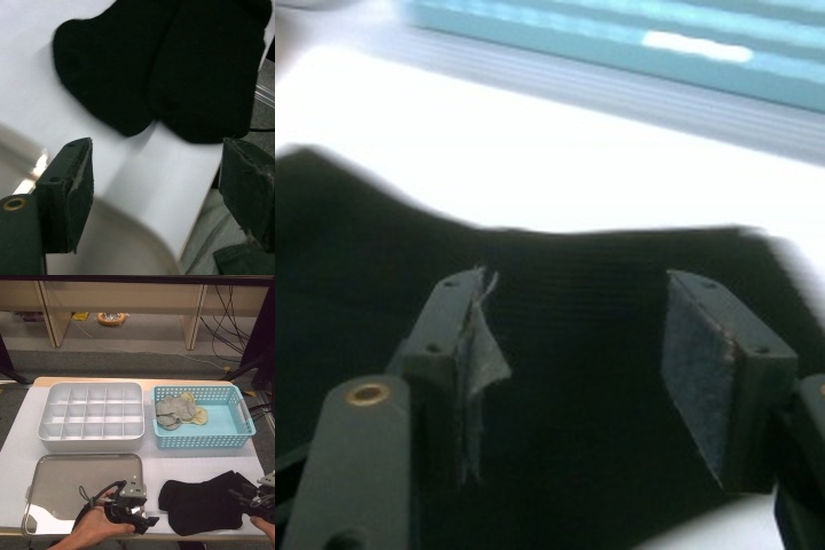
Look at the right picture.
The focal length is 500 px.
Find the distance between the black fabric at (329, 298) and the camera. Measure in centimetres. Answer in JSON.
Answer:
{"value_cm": 19.6}
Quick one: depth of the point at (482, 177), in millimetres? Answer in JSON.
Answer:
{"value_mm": 229}
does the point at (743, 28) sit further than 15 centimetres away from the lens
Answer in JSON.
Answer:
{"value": true}
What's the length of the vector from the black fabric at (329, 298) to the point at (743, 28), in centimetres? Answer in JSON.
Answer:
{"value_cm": 20.6}
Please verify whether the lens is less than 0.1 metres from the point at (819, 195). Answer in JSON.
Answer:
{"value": false}
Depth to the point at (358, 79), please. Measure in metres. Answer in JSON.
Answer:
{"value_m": 0.268}
